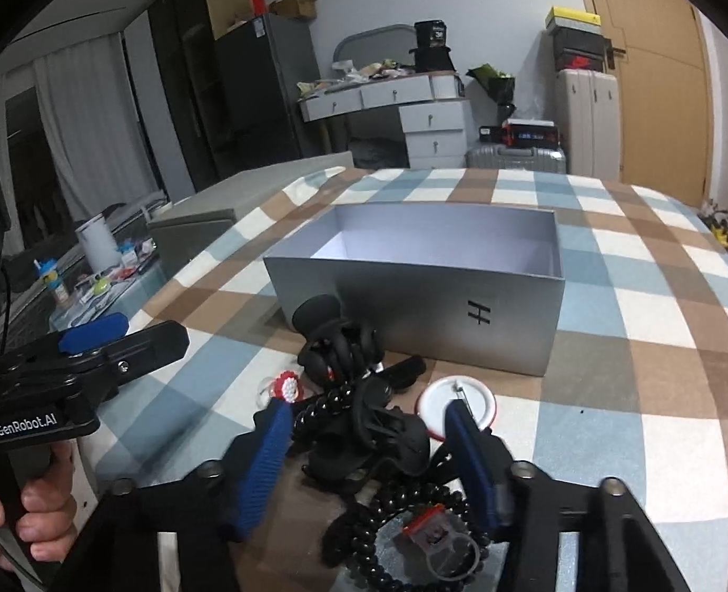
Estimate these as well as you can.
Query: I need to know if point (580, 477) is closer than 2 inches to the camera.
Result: No
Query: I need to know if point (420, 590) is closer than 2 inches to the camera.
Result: No
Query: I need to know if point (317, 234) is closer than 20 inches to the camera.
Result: Yes
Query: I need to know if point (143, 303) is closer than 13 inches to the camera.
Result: No
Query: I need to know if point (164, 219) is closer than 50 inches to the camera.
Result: Yes
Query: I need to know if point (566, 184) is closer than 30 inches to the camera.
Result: Yes
